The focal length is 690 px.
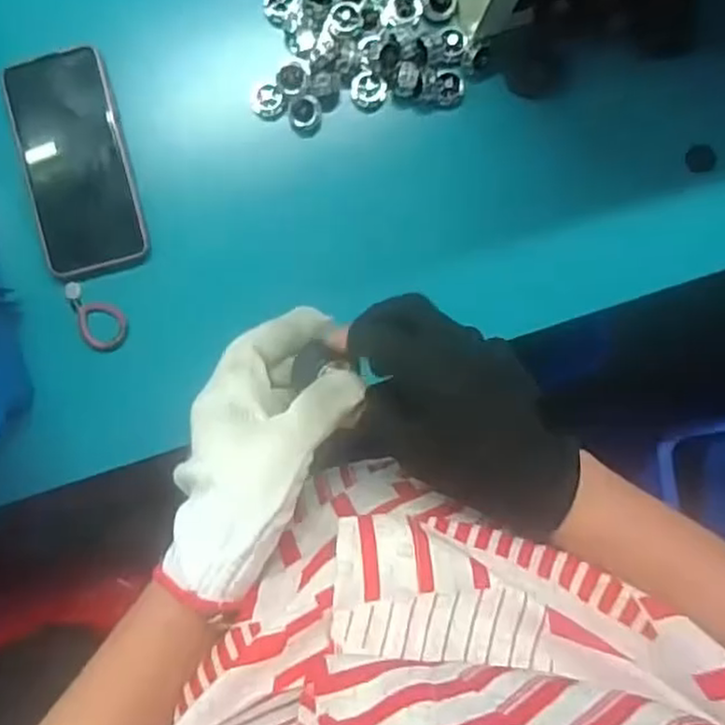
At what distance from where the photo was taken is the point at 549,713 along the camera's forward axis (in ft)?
0.81

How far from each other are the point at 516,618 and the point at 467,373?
11.0cm

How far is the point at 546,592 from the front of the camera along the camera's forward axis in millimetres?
337

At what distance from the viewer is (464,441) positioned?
0.34 m

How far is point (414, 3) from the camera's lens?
1.695ft

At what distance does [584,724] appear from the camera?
0.24m

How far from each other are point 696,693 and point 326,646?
16.1 cm

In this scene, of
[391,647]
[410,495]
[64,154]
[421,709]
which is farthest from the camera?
[64,154]

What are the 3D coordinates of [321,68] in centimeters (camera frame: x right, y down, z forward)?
(-3.2, -22.5, 51.0)

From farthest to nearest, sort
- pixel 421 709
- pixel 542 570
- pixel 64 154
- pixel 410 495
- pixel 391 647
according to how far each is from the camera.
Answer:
pixel 64 154 > pixel 410 495 > pixel 542 570 > pixel 391 647 > pixel 421 709

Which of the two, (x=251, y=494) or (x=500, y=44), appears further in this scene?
(x=500, y=44)

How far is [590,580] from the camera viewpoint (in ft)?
1.14

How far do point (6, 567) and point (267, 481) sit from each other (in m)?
0.90

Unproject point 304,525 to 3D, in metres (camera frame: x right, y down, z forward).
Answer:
(-0.033, 0.089, 0.386)

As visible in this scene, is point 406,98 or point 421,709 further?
point 406,98

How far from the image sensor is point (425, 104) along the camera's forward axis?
52.4cm

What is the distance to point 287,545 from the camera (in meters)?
0.38

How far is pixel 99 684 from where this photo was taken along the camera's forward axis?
1.095ft

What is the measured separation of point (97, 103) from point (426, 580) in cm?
41.8

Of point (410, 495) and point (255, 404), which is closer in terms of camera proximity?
point (255, 404)

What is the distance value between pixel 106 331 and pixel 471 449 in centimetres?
31.1

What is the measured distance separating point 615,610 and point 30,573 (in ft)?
3.26

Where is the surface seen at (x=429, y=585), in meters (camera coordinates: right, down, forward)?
(0.029, 0.101, 0.326)
